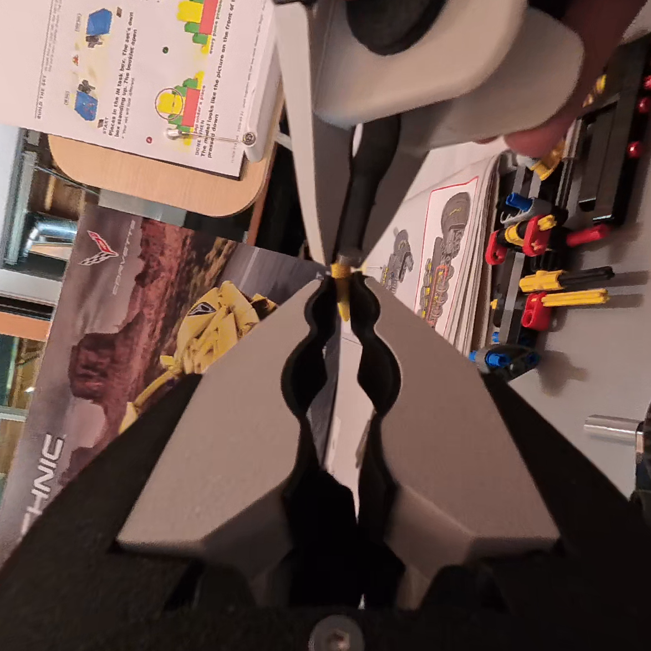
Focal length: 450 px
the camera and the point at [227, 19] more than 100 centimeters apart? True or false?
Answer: false
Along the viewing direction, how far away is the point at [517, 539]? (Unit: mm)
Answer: 62 millimeters
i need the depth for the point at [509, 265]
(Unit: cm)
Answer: 20.2 centimeters
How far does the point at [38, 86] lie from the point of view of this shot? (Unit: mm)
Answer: 484 millimeters
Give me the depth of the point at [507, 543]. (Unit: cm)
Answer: 6.2 centimeters
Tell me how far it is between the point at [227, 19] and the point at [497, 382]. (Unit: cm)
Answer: 47.3 centimeters
